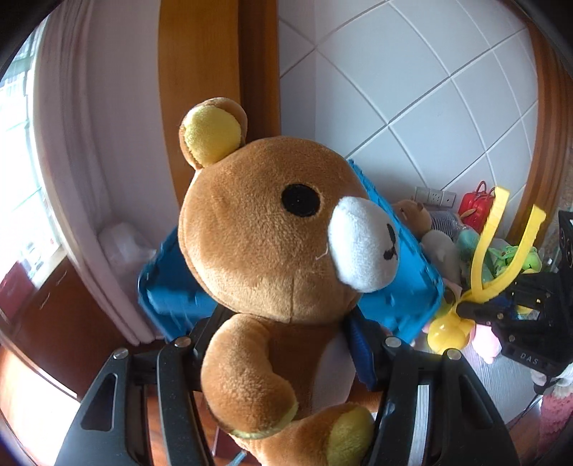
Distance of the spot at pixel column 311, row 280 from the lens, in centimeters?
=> About 7.7 cm
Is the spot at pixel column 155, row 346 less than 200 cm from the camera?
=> Yep
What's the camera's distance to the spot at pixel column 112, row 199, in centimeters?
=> About 98.7 cm
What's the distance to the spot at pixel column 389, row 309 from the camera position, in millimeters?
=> About 237 mm
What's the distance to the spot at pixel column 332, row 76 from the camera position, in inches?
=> About 25.1 in
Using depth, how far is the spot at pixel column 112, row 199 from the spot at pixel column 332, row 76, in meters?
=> About 1.297 m
